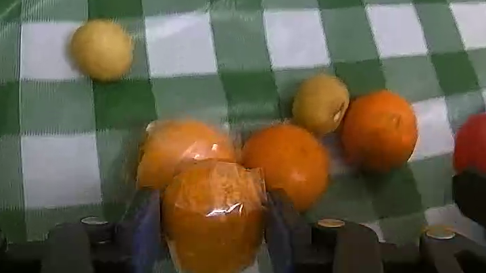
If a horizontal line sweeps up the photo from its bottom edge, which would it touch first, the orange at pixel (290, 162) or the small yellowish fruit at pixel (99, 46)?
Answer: the orange
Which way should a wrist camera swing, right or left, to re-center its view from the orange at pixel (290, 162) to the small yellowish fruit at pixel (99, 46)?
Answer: left
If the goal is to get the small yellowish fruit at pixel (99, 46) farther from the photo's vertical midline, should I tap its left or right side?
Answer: right
